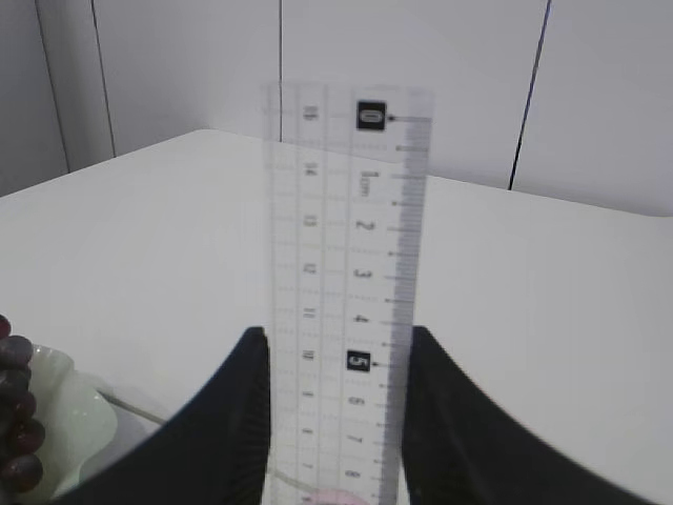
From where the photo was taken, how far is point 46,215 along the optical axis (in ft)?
2.032

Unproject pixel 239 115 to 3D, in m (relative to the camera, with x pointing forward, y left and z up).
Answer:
(0.964, 0.185, 0.219)

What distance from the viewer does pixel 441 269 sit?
0.550m

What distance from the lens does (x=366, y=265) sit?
0.340ft

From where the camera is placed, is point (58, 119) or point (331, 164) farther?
point (58, 119)

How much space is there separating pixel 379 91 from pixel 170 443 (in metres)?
0.066

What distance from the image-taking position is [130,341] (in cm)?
41.6

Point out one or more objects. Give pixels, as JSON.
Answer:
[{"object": "clear ruler", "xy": [346, 209]}]

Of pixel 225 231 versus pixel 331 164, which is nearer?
pixel 331 164

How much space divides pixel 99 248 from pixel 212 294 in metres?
0.157

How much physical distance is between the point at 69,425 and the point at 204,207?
40.5 centimetres

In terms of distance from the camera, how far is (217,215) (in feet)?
2.119

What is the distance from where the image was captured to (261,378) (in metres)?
0.097

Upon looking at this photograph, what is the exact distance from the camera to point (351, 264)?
0.104 meters

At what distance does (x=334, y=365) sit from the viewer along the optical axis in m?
0.112

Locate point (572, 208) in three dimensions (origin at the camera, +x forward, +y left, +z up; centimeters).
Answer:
(72.6, -32.7, 3.3)

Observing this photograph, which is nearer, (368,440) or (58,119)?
(368,440)

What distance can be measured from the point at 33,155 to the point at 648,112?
1.144 meters
